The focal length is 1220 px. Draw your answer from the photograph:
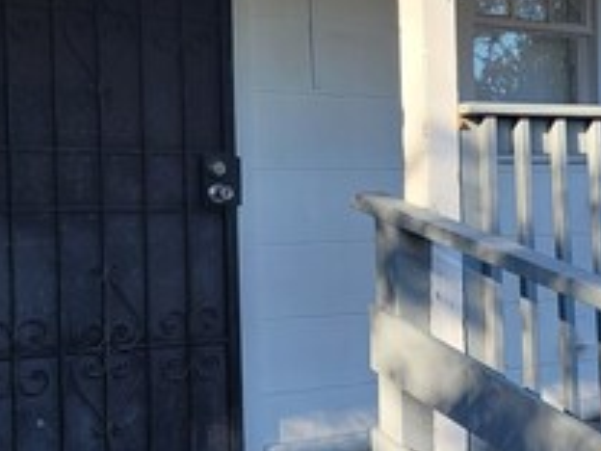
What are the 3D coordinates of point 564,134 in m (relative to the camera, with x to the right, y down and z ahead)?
(0.62, -0.22, 2.83)

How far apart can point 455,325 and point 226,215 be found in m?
1.60

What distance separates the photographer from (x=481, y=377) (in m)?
2.51

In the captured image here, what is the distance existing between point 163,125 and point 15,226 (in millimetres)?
581

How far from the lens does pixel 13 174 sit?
3940mm

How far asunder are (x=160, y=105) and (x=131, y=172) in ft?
0.80

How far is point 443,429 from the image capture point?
280 centimetres

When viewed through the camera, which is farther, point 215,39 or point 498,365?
point 215,39

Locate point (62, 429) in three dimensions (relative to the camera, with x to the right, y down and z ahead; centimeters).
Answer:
(-74, 64, 398)

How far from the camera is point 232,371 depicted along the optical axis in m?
4.25

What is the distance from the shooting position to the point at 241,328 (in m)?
4.27

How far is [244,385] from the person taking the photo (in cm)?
427

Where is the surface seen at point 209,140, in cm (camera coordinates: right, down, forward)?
(-30, -29, 424)

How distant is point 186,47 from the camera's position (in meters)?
4.21

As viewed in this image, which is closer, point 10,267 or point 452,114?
point 452,114

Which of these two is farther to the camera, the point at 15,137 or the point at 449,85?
the point at 15,137

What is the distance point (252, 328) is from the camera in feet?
14.1

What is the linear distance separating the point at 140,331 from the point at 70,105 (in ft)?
2.49

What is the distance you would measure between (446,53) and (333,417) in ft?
6.51

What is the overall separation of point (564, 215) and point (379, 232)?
44 cm

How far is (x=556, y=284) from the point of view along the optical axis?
7.96 feet
